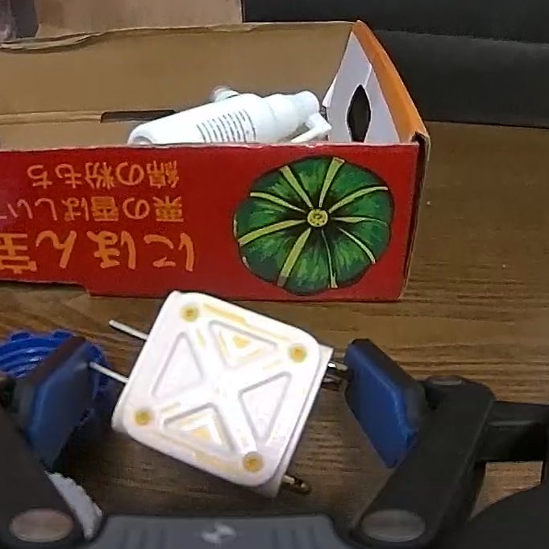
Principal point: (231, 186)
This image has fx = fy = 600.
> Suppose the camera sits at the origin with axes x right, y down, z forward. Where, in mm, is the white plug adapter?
(0, 38, 120)
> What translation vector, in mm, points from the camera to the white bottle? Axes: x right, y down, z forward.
(2, -33, 233)
